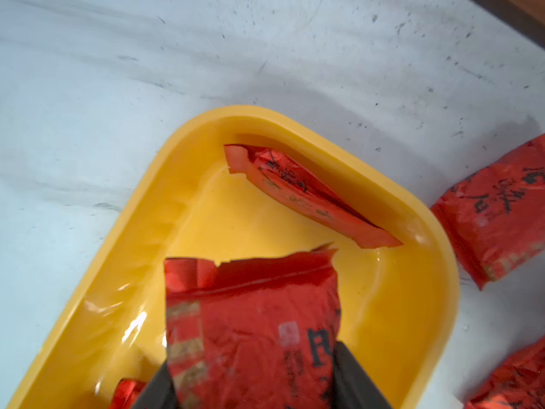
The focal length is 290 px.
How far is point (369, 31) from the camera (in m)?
0.217
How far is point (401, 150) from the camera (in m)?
0.208
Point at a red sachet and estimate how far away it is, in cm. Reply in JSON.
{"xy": [506, 213], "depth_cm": 17.9}
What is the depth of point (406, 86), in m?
0.212
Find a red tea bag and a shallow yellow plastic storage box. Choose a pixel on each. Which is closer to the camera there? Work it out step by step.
Red tea bag: pixel (251, 314), depth ≈ 7.8 cm
Shallow yellow plastic storage box: pixel (197, 211), depth ≈ 20.9 cm
Depths: 7.8 < 20.9
Answer: red tea bag
